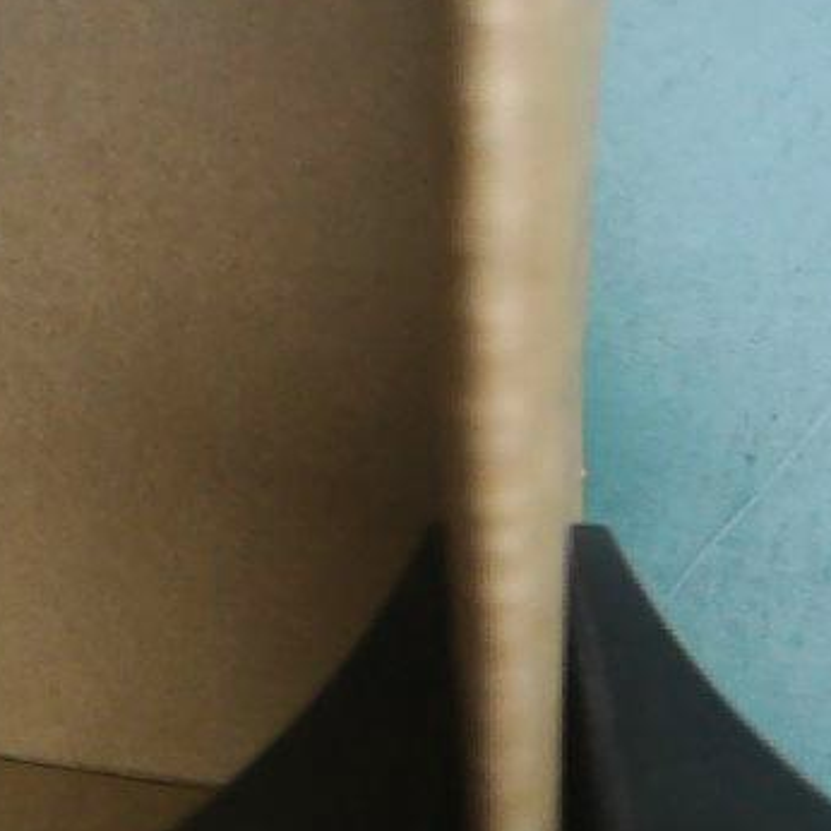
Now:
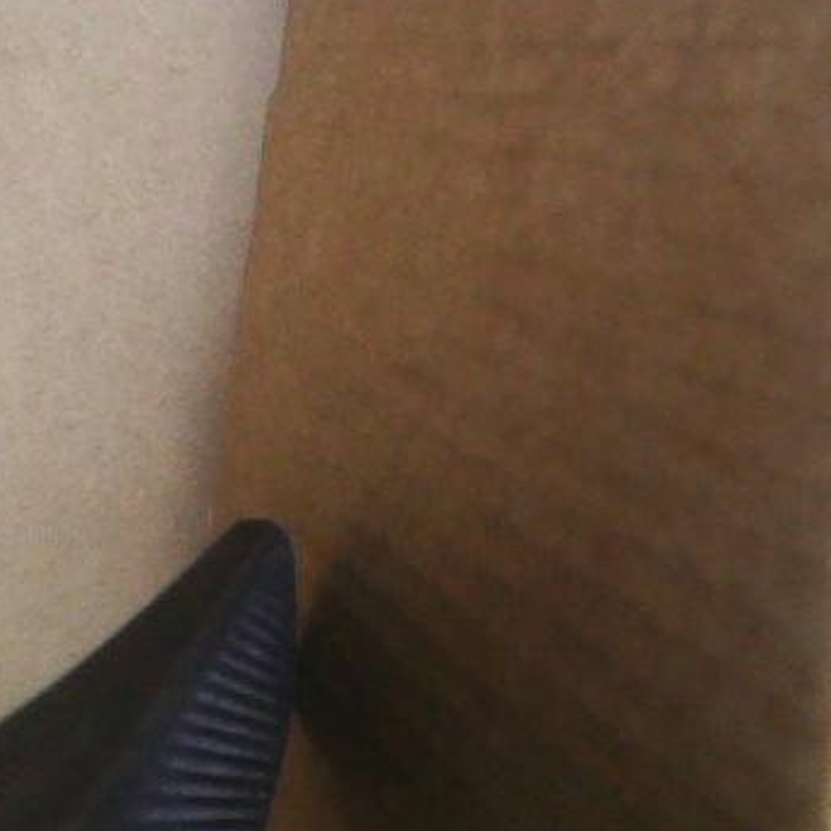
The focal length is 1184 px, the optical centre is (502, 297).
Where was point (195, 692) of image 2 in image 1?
on the gripper
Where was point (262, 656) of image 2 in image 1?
on the gripper
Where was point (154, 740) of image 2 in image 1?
on the gripper
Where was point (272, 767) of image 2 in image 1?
on the gripper
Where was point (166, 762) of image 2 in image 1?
on the gripper
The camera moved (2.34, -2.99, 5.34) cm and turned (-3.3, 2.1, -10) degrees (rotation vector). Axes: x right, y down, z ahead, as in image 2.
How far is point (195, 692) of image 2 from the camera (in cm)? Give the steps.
Match in image 1: it moves with the camera, so can't triangulate
Depth ≈ 8.8 cm
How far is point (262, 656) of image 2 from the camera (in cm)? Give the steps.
Match in image 1: it moves with the camera, so can't triangulate
Depth ≈ 10.7 cm
